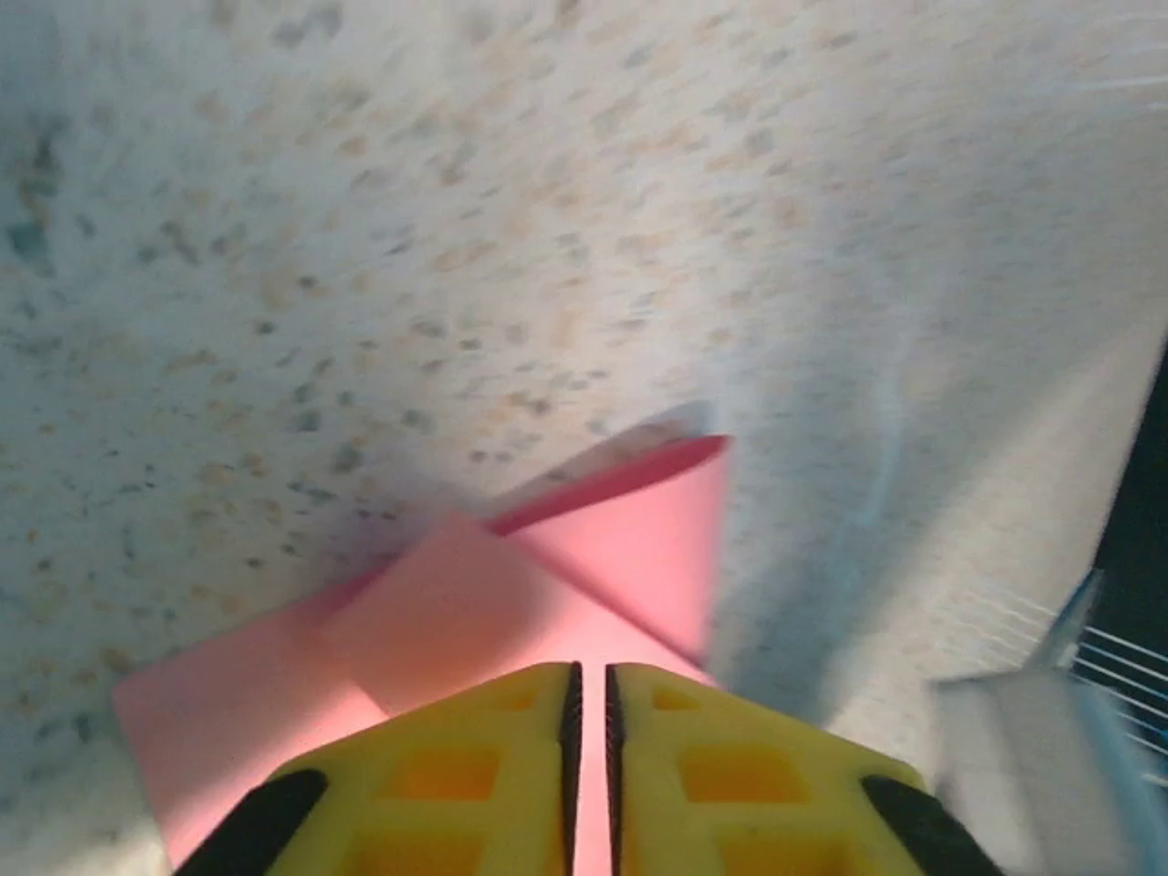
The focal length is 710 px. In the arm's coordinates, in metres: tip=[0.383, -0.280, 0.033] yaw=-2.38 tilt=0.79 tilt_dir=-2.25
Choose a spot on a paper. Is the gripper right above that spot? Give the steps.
Paper: pixel (298, 679)
Where the gripper would land: (491, 623)
Offset right in the image ≈ -0.029 m
Offset up in the image ≈ 0.006 m (measured parallel to the ground, though from here the point appears below the landing spot)
Image right, in the arm's axes = (cos(yaw), sin(yaw)) = (cos(-2.38), sin(-2.38)) = (-0.724, -0.690)
Image up, in the arm's axes = (-sin(yaw), cos(yaw)) = (0.690, -0.724)
Move = offset right × image right + offset up × image up = -0.029 × (-0.724, -0.690) + 0.006 × (0.690, -0.724) = (0.025, 0.016) m
Target = tip + move = (0.383, -0.280) + (0.025, 0.016) = (0.408, -0.264) m
Length of the move = √(0.025² + 0.016²) = 0.030 m
Lined up (within 0.02 m)? 0.030 ≥ 0.02, so no
